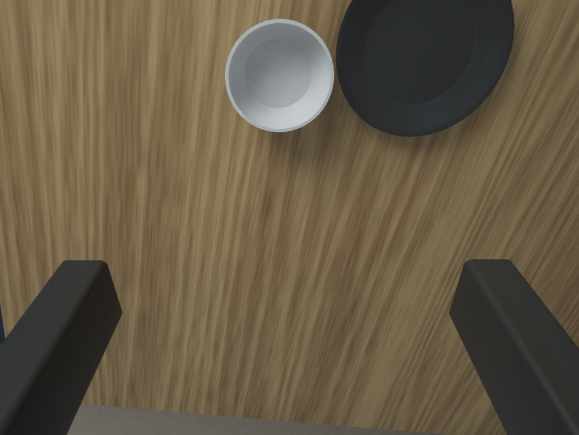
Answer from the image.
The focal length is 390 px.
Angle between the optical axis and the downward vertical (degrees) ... 29
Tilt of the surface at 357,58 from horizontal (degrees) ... 23
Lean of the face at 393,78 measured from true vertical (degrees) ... 90
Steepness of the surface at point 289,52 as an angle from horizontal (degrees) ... 0
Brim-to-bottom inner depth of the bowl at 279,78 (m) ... 0.026
